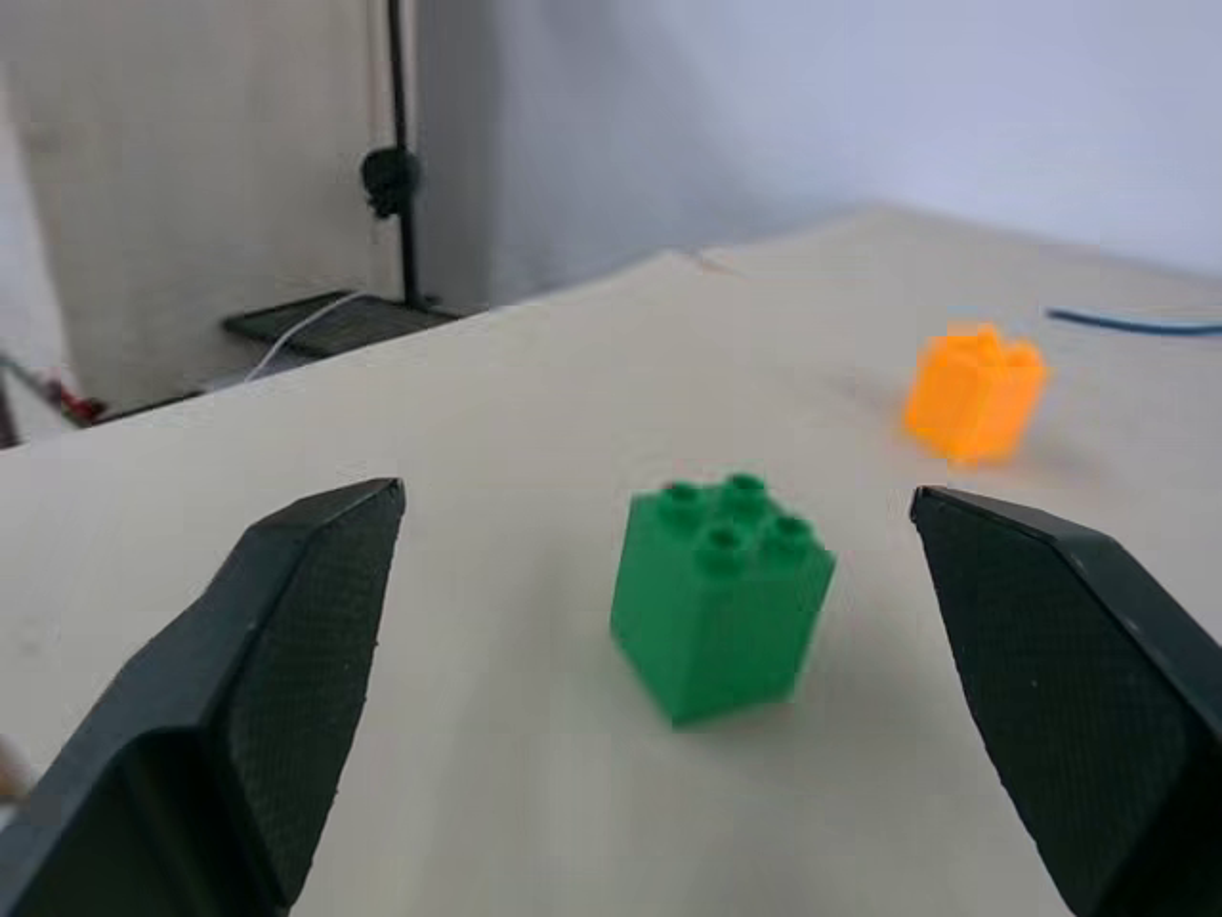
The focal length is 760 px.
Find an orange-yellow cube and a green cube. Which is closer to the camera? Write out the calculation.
Orange-yellow cube: at (974, 390), depth ~ 25.4 cm
Green cube: at (718, 598), depth ~ 13.4 cm
Comparison: 13.4 < 25.4
Closer: green cube
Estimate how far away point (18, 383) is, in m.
0.774
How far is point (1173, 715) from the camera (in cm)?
5.9
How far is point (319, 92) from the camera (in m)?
0.795
